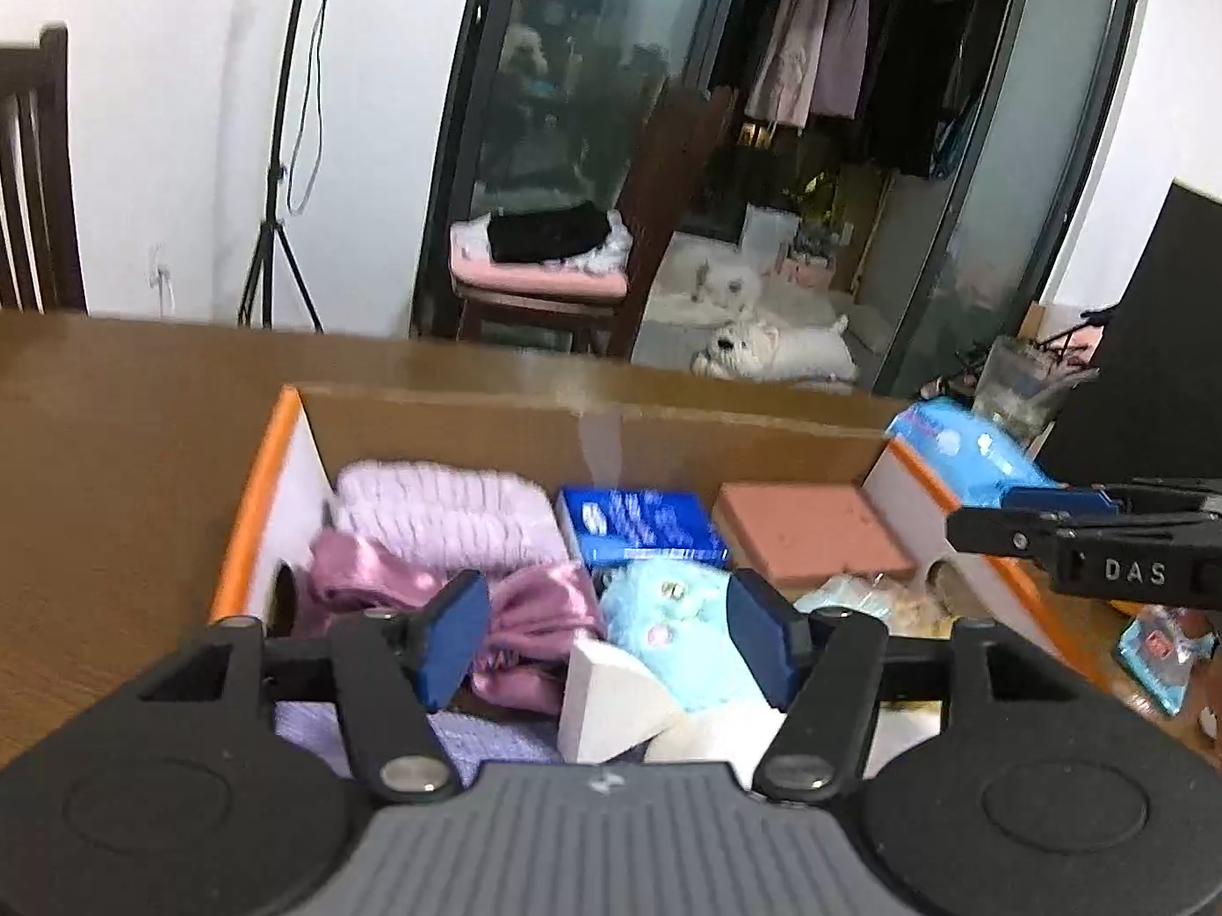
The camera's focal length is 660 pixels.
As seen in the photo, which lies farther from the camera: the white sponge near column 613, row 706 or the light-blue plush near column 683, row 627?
light-blue plush

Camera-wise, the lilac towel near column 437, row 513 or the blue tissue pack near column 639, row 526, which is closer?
lilac towel

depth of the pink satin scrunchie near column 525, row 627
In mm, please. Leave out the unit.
223

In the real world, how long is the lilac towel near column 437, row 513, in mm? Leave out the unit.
100

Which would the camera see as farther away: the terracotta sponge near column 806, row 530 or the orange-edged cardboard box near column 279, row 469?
terracotta sponge

